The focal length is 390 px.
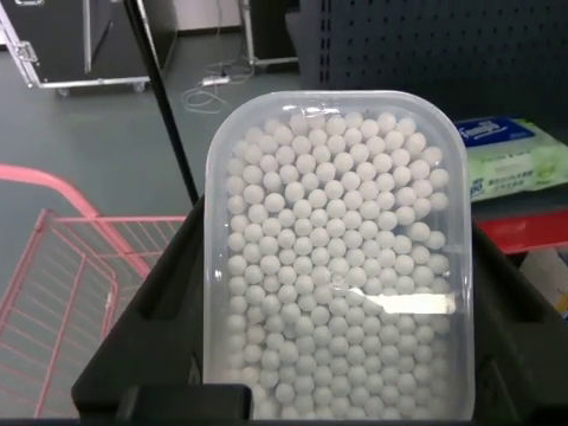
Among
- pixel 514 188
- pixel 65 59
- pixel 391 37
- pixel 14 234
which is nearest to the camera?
pixel 514 188

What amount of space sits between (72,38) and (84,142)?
538 millimetres

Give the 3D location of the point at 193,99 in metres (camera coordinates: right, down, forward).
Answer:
(-0.509, -0.643, 2.269)

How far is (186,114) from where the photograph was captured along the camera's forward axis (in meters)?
2.187

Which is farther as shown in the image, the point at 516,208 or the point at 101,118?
the point at 101,118

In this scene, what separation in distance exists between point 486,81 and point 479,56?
47 mm

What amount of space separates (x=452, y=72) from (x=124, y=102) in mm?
2073

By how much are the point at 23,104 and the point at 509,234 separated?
2.596 meters

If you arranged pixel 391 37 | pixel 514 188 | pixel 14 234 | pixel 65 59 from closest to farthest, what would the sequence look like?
pixel 514 188
pixel 391 37
pixel 14 234
pixel 65 59

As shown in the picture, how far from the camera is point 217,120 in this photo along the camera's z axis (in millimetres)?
2144

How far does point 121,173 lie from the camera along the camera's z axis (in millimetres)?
1863

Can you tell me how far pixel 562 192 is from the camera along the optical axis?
1.377 ft

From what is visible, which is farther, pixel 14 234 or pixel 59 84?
pixel 59 84

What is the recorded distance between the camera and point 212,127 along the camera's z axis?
2.096 meters

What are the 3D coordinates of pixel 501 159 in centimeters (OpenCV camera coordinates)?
(21.4, -5.3, 37.8)

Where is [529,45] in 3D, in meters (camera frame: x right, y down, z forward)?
(0.384, -0.261, 0.599)

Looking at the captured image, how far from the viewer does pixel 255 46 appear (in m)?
2.296

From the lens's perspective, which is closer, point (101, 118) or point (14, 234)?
point (14, 234)

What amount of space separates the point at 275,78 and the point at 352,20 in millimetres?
1940

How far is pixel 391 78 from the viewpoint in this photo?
0.599m

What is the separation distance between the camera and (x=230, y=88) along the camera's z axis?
2.344 m

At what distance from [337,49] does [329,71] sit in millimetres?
33

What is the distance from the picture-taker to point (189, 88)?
7.720ft
